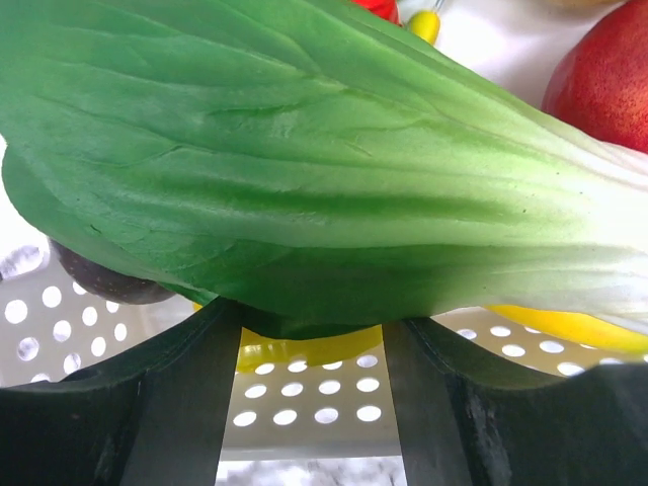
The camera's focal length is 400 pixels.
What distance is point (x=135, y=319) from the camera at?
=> Close to 217 mm.
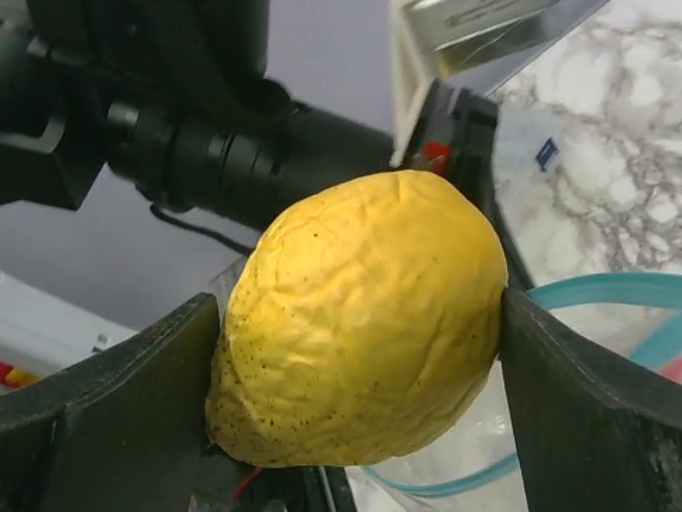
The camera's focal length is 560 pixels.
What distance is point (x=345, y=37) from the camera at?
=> Close to 645 mm.
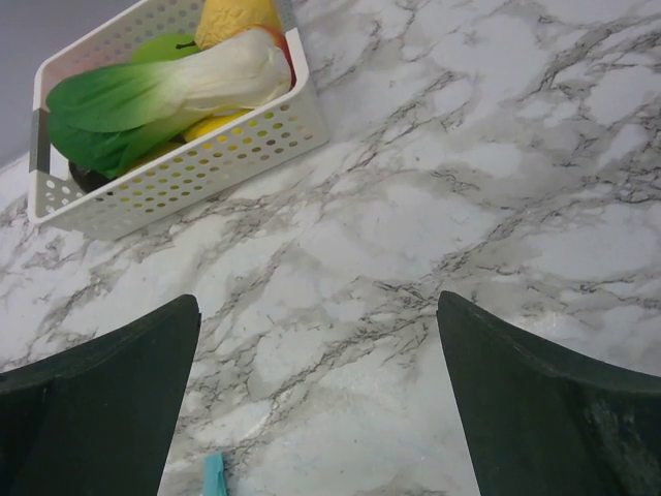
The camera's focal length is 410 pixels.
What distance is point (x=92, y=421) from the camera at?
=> Close to 82 mm.
